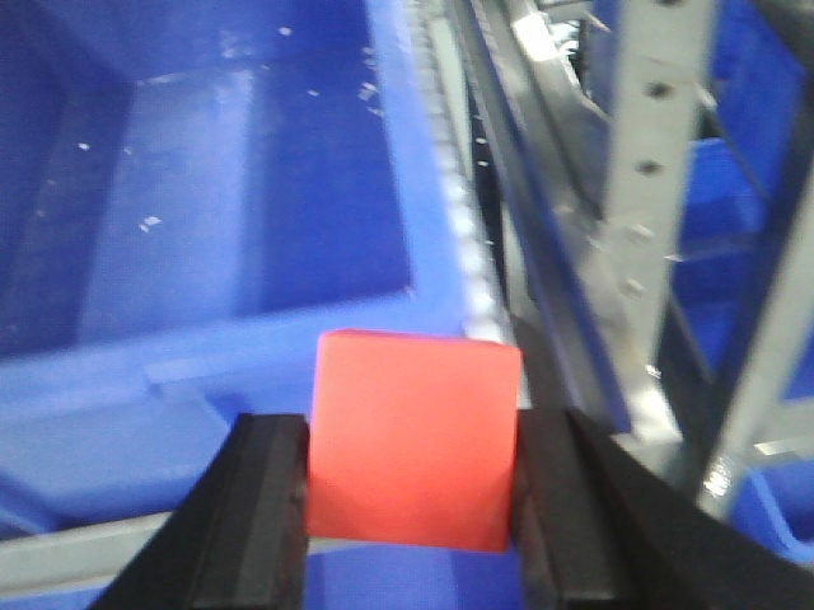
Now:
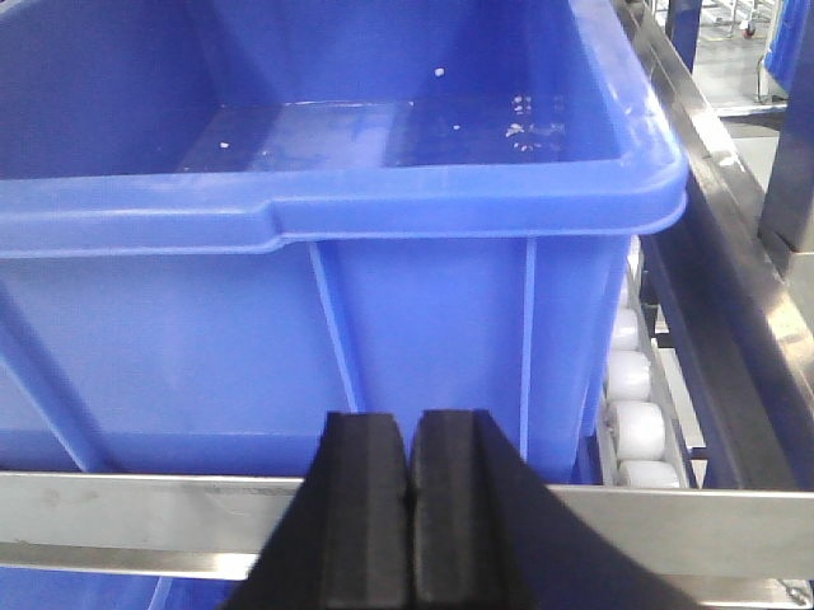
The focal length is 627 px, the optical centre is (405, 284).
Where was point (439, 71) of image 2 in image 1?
[285, 31]
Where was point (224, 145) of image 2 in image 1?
[83, 147]
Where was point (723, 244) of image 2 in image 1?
[550, 210]
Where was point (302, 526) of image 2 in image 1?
on the gripper
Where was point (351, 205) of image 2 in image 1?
[213, 364]
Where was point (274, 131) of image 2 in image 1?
[131, 121]
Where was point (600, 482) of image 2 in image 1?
hidden
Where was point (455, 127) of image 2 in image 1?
[313, 94]
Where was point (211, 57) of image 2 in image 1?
[44, 50]
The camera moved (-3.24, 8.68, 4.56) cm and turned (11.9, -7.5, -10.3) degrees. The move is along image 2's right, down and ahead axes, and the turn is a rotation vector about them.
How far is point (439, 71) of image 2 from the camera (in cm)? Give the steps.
In image 1: (285, 31)
Lens distortion: small
Corrected for the turn = (285, 31) rotated by (-11.9, 7.5, 10.3) degrees = (405, 165)
Shift in y = 165 - 71 = 94 px
Pixels from centre = 165 - 284 = -119 px
Depth = (focal length * move down - pixels from centre * move ahead) / shift = (627 * 8.68 - (-119) * 4.56) / 94 = (5442.36 - (-542.64)) / 94 = 5985 / 94 = 63.7 cm
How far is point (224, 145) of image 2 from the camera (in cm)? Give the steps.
In image 1: (83, 147)
Lens distortion: small
Corrected for the turn = (83, 147) rotated by (-11.9, 7.5, 10.3) degrees = (204, 239)
Shift in y = 239 - 145 = 94 px
Pixels from centre = 239 - 284 = -45 px
Depth = (focal length * move down - pixels from centre * move ahead) / shift = (627 * 8.68 - (-45) * 4.56) / 94 = (5442.36 - (-205.2)) / 94 = 5647.56 / 94 = 60.1 cm
